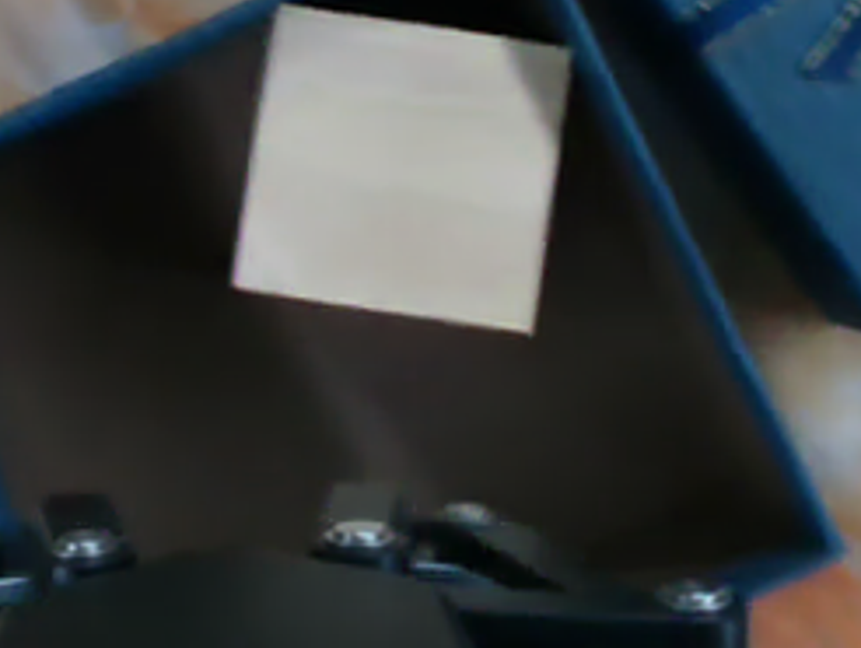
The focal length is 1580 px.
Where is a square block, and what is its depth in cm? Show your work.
Position in the image: (411, 110)
Edge pixels: (252, 146), (550, 190)
Span in pixels = √((550 - 252)² + (190 - 146)²) = 301 px
Actual span ≈ 6.0 cm
Distance = focal length × actual span / span in pixels = 1580 × 6.0 / 301 = 31.5 cm
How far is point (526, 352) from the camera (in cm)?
37.0
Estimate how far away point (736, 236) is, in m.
0.373
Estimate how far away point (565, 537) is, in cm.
36.8
